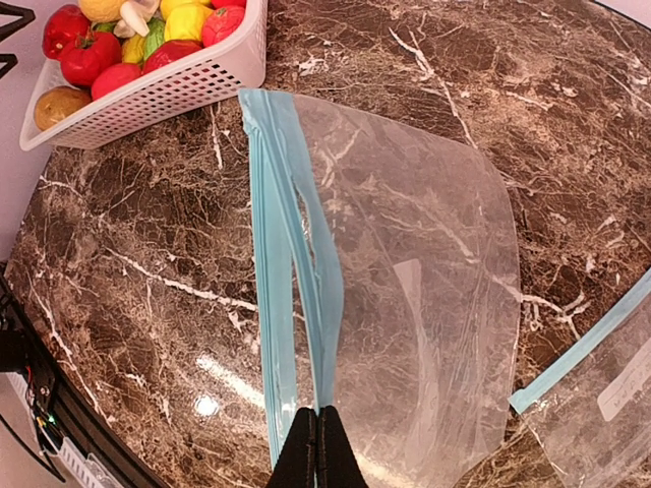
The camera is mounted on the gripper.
What is the distance between the camera and the point at (38,342)? I'd say 375 mm.
What is the distance between the camera and the point at (187,441)? I'd say 284 mm.
What is the distance between the camera and the point at (537,234)? I'd say 239 mm.
What is the distance between the camera and the point at (603,311)? I'd say 209 mm.
What is the distance between the camera and the point at (580,135)? I'd say 240 mm.
